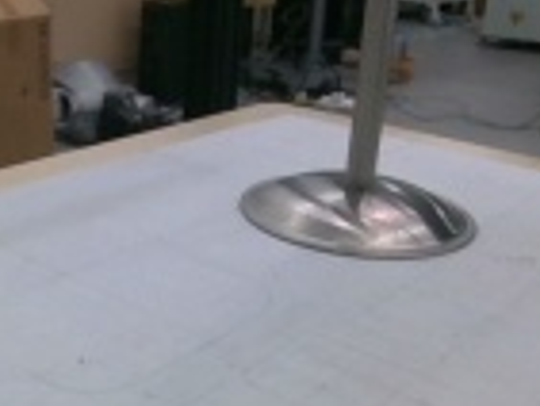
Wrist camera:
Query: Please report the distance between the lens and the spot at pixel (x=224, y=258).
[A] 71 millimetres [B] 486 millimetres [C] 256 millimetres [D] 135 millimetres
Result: B
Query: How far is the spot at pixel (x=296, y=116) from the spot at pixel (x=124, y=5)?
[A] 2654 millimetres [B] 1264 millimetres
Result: A
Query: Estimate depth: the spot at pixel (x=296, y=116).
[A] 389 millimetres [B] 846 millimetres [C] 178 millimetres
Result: B
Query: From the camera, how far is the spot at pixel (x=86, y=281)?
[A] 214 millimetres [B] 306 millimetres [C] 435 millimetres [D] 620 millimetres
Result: C
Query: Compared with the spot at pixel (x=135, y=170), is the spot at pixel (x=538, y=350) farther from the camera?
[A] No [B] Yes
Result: A
